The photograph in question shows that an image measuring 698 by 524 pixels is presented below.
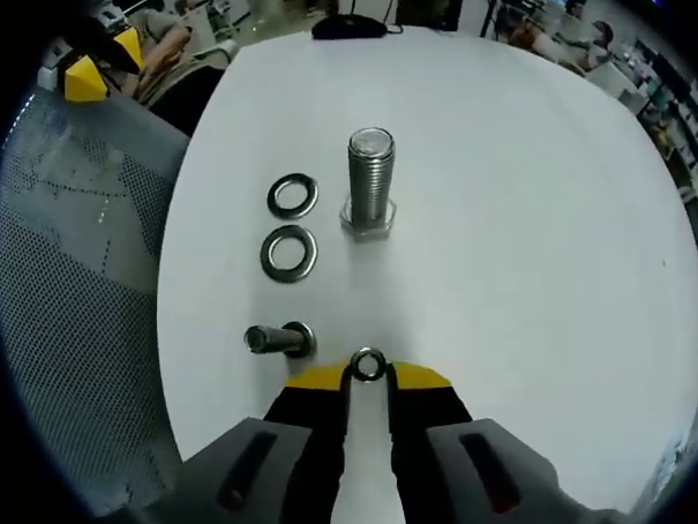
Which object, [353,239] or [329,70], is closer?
[353,239]

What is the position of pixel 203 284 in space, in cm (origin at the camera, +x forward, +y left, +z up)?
(14.8, 10.1, -1.6)

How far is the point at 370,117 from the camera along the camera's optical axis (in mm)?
188

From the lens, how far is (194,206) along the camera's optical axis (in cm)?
16.8

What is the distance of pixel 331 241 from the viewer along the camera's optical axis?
153mm

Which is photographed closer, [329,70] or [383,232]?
[383,232]

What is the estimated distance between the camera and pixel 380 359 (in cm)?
13.0

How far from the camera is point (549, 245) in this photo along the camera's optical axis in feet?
0.483

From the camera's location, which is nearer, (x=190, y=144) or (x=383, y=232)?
(x=383, y=232)

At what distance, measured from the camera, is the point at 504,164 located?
0.171 m

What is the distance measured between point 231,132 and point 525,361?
1.020 ft

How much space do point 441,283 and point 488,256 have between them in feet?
0.136

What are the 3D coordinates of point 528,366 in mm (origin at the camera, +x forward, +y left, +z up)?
(123, -122, -72)

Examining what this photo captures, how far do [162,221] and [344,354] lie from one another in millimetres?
218

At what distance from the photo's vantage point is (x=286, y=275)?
5.78 inches

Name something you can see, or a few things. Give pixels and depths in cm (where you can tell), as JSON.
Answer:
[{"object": "upright stud", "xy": [370, 179], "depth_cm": 10.1}, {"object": "smooth matt white counter", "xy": [526, 211], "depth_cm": 15.6}, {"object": "chair", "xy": [76, 269]}, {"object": "small washer", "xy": [368, 365], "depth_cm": 13.0}]

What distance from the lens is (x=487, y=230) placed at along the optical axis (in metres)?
0.152

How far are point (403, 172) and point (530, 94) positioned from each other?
0.935ft
